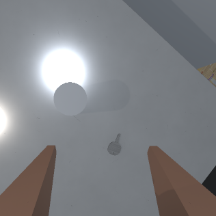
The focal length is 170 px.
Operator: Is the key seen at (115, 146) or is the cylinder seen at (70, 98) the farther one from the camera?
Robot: the key
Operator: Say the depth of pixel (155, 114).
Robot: ~373mm
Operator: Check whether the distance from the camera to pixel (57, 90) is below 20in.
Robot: yes
